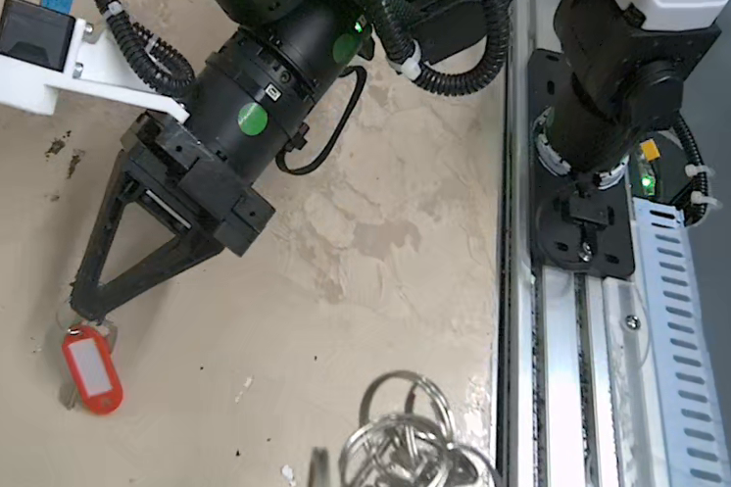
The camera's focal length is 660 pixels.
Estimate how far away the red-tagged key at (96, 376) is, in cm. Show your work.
Physical span ≈ 4.8 cm
Edge pixels: (76, 325), (110, 413)
Span in pixels = √((110 - 76)² + (413 - 325)²) = 94 px
Depth = focal length · physical span / span in pixels = 660 · 4.8 / 94 = 33.7 cm
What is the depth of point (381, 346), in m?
0.405
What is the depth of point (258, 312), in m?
0.405
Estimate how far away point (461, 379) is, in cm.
40.1
